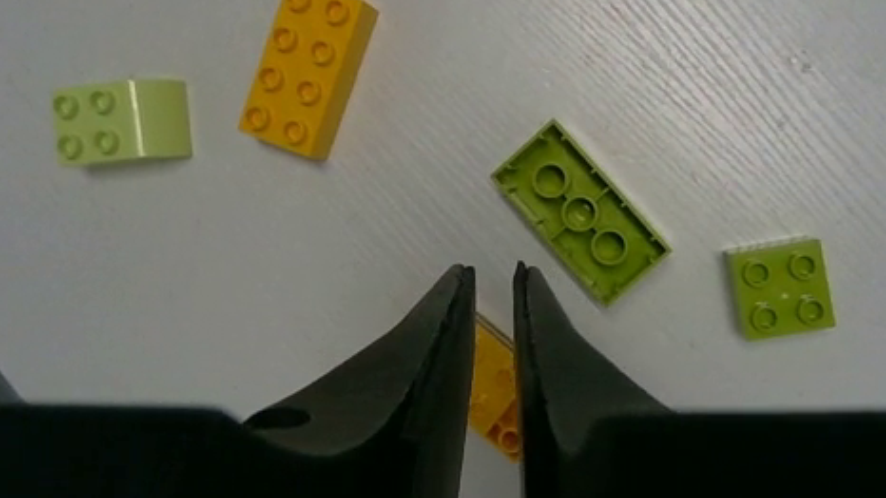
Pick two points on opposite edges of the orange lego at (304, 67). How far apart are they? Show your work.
Actual span ≈ 3.5 cm
Opposite edges: (262, 53), (352, 84)
Span in pixels = sqrt((352 - 262)^2 + (84 - 53)^2) = 95 px
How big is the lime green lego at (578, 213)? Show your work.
Actual span ≈ 6.3 cm
Opposite edges: (521, 149), (636, 278)
Span in pixels = sqrt((636 - 521)^2 + (278 - 149)^2) = 173 px
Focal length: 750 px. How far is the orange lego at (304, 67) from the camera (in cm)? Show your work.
Distance from the camera = focal length * actual span / span in pixels = 750 * 3.5 / 95 = 27.6 cm
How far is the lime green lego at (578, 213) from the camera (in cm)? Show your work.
Distance from the camera = focal length * actual span / span in pixels = 750 * 6.3 / 173 = 27.3 cm
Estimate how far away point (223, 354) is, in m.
0.309
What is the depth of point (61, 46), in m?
0.317
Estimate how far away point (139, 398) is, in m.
0.315
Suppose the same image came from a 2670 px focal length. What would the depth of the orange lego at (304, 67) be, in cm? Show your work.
Distance from the camera = focal length * actual span / span in pixels = 2670 * 3.5 / 95 = 98.4 cm
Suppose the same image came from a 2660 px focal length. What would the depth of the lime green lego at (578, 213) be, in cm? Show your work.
Distance from the camera = focal length * actual span / span in pixels = 2660 * 6.3 / 173 = 96.9 cm
